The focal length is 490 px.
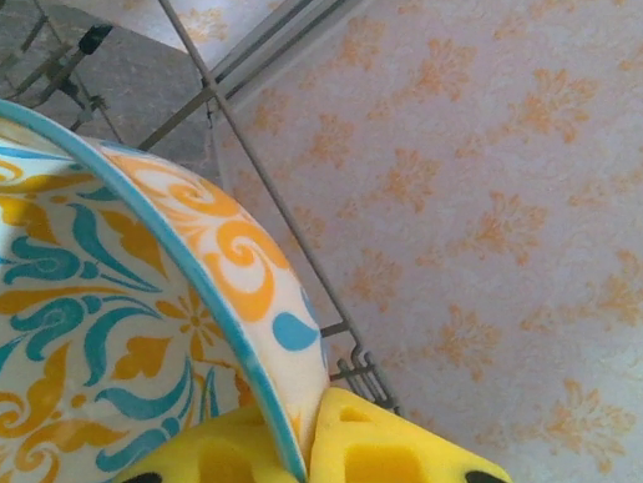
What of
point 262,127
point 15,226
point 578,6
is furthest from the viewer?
point 262,127

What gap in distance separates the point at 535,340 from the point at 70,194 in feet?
1.07

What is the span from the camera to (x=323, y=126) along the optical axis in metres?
0.48

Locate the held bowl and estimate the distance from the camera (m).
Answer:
(92, 313), 0.141 m

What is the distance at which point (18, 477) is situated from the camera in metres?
0.13

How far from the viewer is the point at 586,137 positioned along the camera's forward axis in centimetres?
33.6

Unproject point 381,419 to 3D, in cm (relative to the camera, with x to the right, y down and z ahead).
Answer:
(1.0, 2.9, 7.9)

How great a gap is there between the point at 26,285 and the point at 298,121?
39.5cm

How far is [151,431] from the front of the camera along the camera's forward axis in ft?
0.47

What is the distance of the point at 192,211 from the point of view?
0.249ft

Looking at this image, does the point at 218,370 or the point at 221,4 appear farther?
the point at 221,4

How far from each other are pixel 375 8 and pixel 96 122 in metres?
0.27

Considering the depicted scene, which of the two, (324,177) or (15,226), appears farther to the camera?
(324,177)

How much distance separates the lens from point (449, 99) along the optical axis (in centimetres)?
39.9

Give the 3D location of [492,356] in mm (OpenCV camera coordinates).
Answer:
(129, 86, 369)

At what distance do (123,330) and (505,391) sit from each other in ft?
1.00

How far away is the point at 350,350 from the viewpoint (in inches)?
17.62

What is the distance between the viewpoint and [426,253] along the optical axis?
16.00 inches
